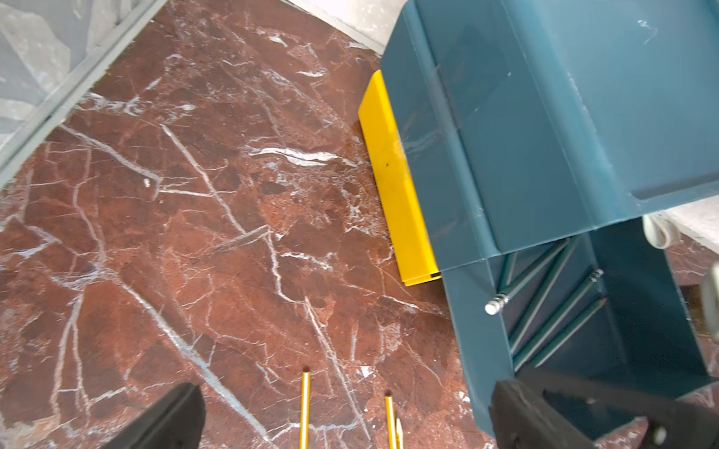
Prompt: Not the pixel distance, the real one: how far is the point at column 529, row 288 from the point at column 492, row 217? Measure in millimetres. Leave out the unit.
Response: 138

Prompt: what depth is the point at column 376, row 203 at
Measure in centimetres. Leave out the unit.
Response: 35.9

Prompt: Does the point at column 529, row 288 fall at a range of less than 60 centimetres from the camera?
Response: Yes.

